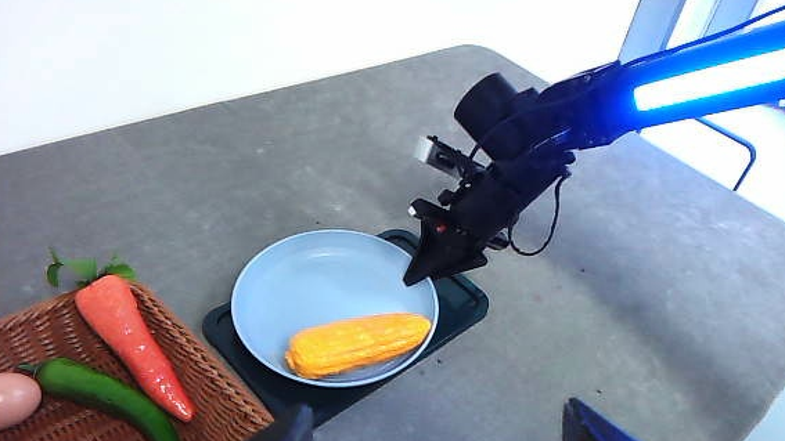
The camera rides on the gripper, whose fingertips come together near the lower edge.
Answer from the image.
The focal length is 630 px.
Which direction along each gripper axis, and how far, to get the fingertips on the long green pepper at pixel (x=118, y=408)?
24.9 cm to the left; 20.2 cm down; 31.5 cm forward
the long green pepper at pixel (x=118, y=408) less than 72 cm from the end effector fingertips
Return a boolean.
true
